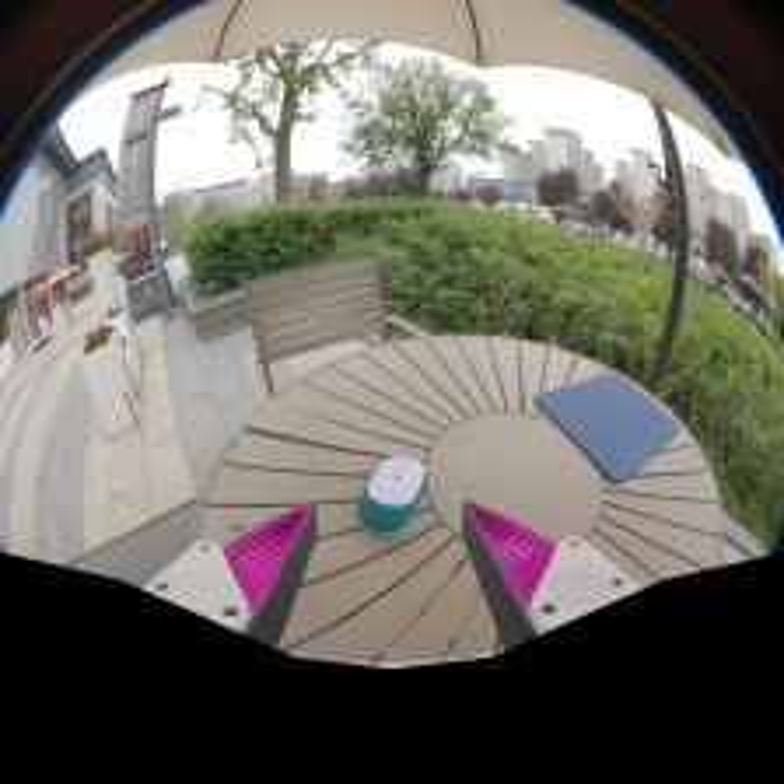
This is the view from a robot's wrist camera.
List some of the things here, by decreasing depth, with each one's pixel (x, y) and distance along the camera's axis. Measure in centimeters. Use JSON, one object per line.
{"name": "wooden slatted chair", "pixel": [292, 313], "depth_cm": 94.1}
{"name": "blue mouse pad", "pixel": [607, 418], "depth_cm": 40.6}
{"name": "teal and white mouse", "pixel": [390, 498], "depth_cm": 28.8}

